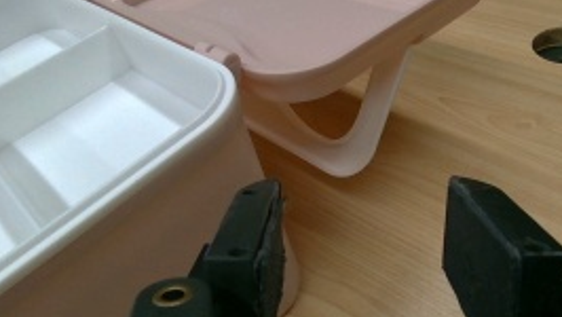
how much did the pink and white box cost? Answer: i can't tell the price of the box from a photo.
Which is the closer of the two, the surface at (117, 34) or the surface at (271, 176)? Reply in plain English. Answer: It looks like the surface at (117, 34) is nearer.
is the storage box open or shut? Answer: it's open, with its lid swung out to the side.
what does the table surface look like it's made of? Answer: wood, or a wood-look laminate
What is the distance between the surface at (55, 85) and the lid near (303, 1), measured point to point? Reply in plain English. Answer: Around 15.1 centimetres.
